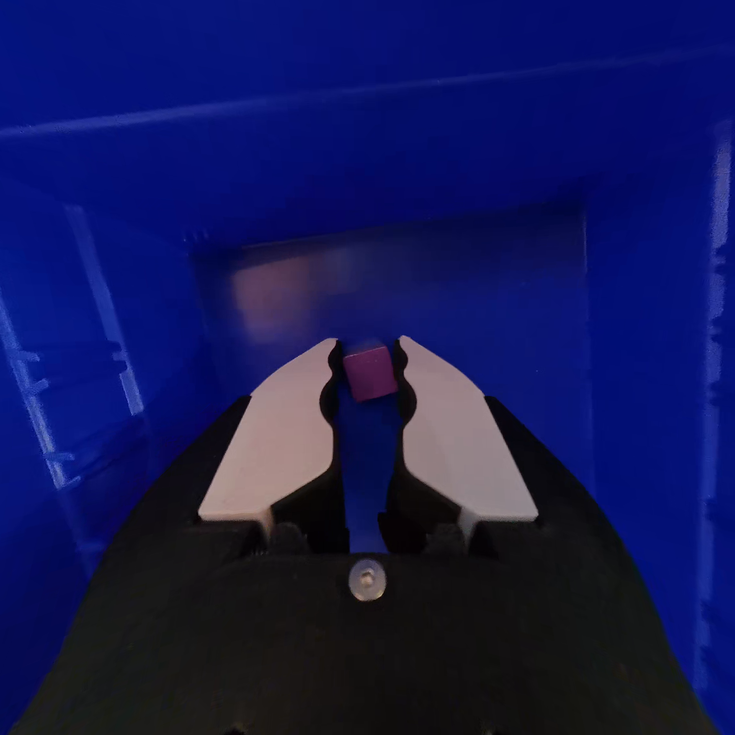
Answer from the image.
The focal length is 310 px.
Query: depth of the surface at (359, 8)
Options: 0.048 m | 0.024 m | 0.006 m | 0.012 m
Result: 0.048 m
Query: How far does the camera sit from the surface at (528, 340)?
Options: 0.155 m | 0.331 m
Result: 0.155 m
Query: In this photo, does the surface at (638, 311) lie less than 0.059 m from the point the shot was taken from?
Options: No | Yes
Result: No
